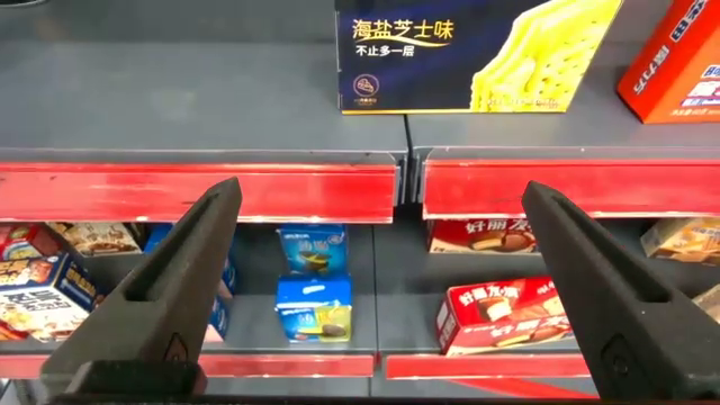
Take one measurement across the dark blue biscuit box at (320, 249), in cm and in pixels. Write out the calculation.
Actual size: about 9.4 cm
Endpoints: (284, 249), (347, 249)
Size in the image = 347 - 284 = 63 px
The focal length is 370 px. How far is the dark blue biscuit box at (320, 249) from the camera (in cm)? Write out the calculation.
Depth = focal length * actual size / size in the image = 370 * 9.4 / 63 = 55.2 cm
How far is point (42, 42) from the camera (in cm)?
31.6
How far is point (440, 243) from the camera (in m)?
0.62
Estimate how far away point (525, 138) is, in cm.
23.2
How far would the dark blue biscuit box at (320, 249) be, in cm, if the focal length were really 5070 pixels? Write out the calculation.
Depth = focal length * actual size / size in the image = 5070 * 9.4 / 63 = 756.5 cm
